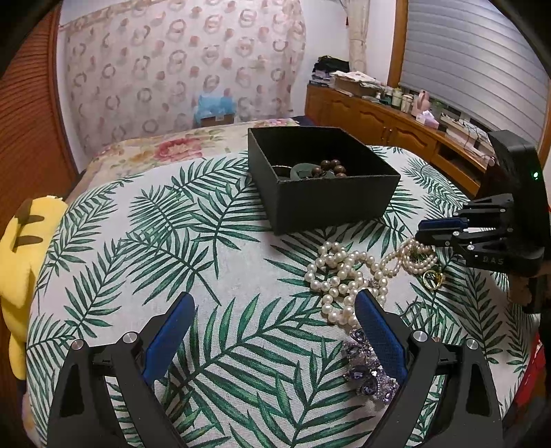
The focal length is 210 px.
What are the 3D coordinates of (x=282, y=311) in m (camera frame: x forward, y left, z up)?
(0.140, -0.005, -0.053)

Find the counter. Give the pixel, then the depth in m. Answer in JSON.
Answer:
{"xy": [214, 262], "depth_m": 0.165}

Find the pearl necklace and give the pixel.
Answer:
(339, 276)

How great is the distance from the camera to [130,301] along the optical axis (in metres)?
0.131

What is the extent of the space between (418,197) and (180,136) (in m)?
1.244

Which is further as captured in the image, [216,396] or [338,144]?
[338,144]

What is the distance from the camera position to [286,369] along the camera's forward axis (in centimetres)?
11.1

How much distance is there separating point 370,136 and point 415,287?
157.2 cm

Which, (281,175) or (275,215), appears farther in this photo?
(281,175)

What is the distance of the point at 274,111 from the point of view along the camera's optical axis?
1901 millimetres

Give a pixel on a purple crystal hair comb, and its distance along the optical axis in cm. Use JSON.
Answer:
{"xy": [367, 370], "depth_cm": 10.1}

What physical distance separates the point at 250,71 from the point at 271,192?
6.703 feet

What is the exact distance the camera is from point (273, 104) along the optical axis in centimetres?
184.4

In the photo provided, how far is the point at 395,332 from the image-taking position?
72 mm

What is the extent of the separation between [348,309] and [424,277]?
9.8 cm

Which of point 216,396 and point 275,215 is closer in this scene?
point 216,396

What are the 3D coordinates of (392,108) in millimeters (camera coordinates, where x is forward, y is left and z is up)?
(1290, -946, 1019)

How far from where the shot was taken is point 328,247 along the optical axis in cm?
17.7

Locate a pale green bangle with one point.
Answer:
(301, 171)

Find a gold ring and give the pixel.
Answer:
[432,277]

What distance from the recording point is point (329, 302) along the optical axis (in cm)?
14.2

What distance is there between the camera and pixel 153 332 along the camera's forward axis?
7.2 centimetres

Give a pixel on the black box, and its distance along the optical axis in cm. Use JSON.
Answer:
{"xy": [331, 203], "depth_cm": 17.6}
